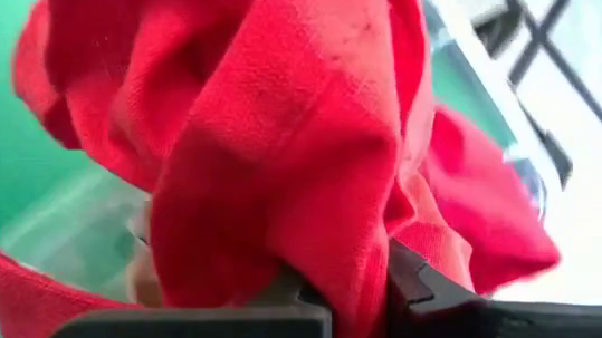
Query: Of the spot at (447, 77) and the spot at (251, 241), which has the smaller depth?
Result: spot at (251, 241)
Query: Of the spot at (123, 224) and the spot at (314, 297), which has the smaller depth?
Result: spot at (314, 297)
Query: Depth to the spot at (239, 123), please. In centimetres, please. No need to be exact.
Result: 7
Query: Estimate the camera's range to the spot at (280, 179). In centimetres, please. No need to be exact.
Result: 8
